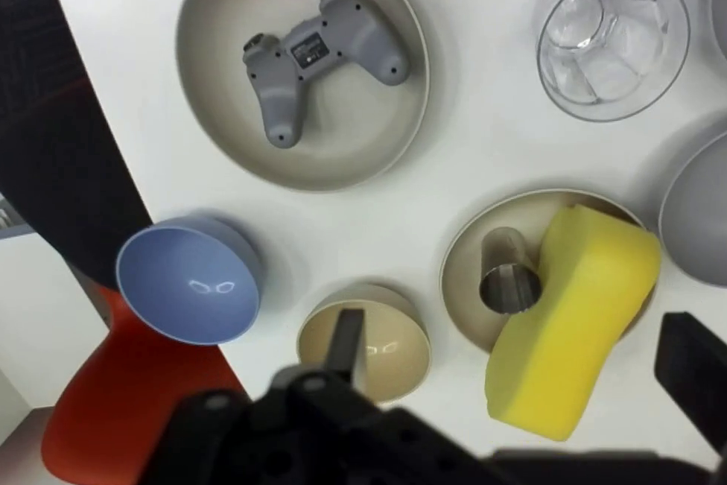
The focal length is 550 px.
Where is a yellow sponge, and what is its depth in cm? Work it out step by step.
Location: (576, 317)
Edge pixels: (522, 428), (618, 219)
Size in the image = √((618 − 522)² + (428 − 219)²) = 230 px
True size ≈ 21.0 cm
Depth = focal length × true size / size in the image = 550 × 21.0 / 230 = 50.2 cm
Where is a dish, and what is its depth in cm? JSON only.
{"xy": [346, 145], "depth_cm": 54.1}
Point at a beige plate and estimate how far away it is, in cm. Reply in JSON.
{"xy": [465, 276], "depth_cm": 61.5}
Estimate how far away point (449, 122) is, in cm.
53.5
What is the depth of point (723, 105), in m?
0.51
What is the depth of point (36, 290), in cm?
110.0
